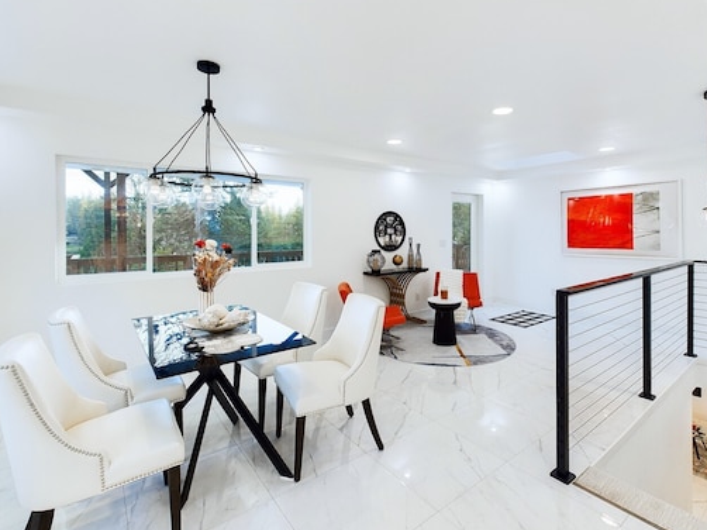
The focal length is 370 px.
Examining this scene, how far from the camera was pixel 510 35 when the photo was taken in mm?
1951

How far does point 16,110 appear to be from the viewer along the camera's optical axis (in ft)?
10.0

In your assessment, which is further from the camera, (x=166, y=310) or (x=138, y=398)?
(x=166, y=310)

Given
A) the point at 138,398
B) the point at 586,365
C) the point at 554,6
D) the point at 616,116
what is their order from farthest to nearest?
the point at 586,365, the point at 616,116, the point at 138,398, the point at 554,6

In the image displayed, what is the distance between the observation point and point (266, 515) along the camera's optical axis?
6.41ft

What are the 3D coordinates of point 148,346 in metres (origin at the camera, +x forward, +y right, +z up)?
(2.32, -1.18, -0.47)

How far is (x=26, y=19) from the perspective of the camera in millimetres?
1986

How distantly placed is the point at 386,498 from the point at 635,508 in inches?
49.1

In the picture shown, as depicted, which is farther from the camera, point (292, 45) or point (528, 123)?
point (528, 123)

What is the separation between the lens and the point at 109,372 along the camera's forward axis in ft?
8.74

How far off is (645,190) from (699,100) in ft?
7.90

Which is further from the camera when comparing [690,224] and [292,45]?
[690,224]

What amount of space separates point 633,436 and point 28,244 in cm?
495

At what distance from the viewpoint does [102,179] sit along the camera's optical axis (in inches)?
149

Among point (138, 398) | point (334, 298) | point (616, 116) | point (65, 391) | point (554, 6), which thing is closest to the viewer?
point (554, 6)

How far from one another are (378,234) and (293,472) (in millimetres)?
3698

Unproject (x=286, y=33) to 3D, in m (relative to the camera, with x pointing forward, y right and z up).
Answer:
(2.04, -0.35, 1.27)

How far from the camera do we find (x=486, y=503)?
1.93 metres

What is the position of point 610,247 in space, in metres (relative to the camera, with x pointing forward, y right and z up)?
(5.20, 3.80, 0.26)

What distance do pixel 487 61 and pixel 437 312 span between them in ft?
10.0

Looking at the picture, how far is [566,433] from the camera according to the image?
206 cm

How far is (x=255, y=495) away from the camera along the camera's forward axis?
2.10m

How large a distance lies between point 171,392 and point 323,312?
44.8 inches
